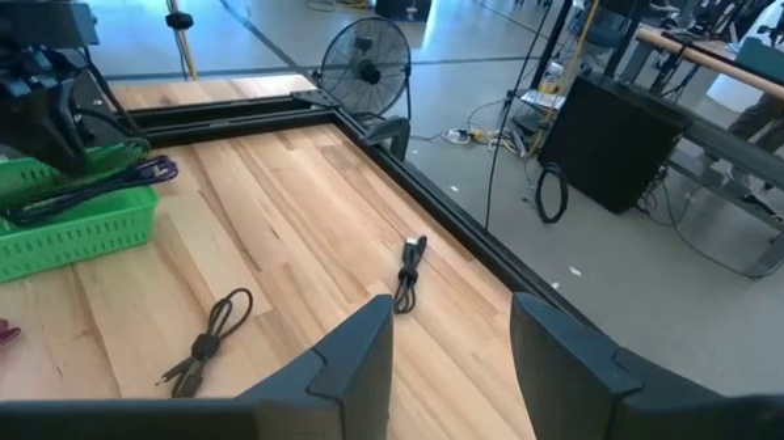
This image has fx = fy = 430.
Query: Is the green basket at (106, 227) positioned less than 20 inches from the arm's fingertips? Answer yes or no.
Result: Yes.
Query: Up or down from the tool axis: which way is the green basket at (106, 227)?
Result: Down.
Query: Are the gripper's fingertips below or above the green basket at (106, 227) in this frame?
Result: Below.
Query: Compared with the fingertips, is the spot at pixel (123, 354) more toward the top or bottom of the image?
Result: Bottom.
